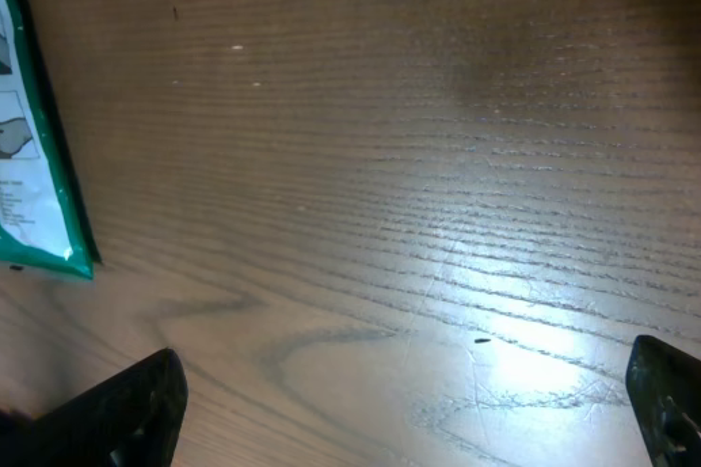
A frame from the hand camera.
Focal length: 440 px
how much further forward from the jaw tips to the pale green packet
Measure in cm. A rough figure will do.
18cm
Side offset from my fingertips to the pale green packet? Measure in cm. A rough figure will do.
24cm left
